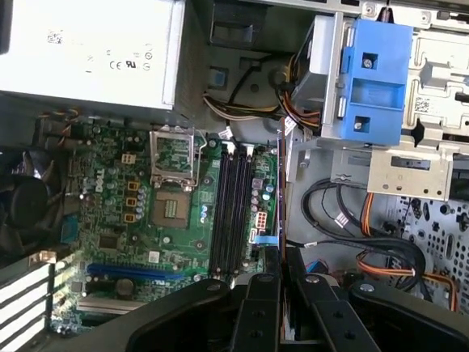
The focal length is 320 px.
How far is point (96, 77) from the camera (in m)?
0.22
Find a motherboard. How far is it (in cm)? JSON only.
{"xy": [146, 235], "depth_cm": 36.7}
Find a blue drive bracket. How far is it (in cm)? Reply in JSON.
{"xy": [376, 61], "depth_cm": 21.8}
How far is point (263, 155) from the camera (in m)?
0.37
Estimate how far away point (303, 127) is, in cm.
34.4
